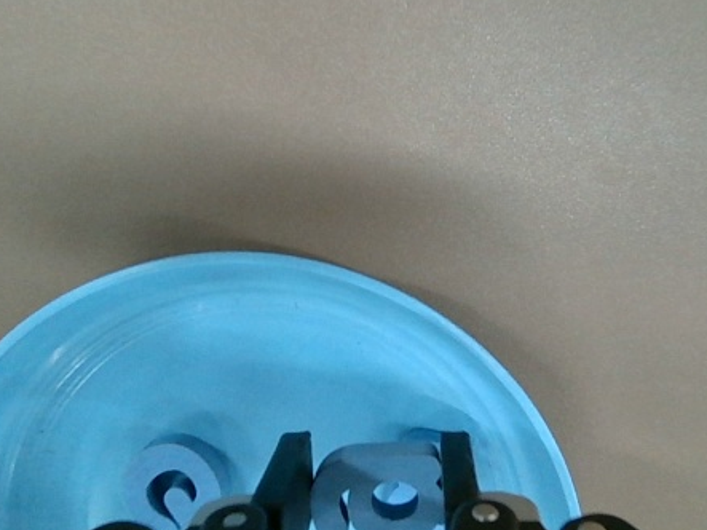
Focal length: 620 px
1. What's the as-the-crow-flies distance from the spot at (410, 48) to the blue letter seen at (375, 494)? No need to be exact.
5 inches
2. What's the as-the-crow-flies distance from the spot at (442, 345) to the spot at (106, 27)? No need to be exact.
5 inches
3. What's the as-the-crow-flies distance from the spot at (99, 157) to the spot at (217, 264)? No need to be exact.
2 inches
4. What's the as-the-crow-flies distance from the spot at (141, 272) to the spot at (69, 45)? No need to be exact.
3 inches
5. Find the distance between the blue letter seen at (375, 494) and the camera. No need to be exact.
6 inches
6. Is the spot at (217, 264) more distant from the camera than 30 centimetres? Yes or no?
no
